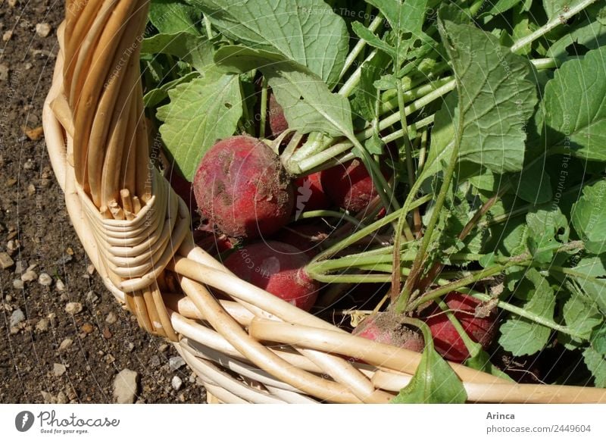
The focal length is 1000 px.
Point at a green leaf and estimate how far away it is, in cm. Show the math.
Position in the image: (482, 102)
Edges: (482, 31), (484, 166)
Apparent size = √((484 - 482)² + (166 - 31)²) = 135 px
Actual size ≈ 4.2 cm
Depth = focal length · actual size / apparent size = 1000 · 4.2 / 135 = 31.1 cm
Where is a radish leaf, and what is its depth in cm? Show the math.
Position in the image: (199, 118)
Edges: (173, 157), (229, 75)
Apparent size = √((229 - 173)² + (157 - 75)²) = 99 px
Actual size ≈ 3.8 cm
Depth = focal length · actual size / apparent size = 1000 · 3.8 / 99 = 38.4 cm
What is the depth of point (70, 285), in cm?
47.5
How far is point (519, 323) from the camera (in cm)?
34.9
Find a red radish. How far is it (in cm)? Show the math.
Position in the image: (243, 188)
Edges: (213, 146), (275, 231)
Apparent size = √((275 - 213)² + (231 - 146)²) = 105 px
Actual size ≈ 3.9 cm
Depth = focal length · actual size / apparent size = 1000 · 3.9 / 105 = 37.1 cm
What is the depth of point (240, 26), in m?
0.351
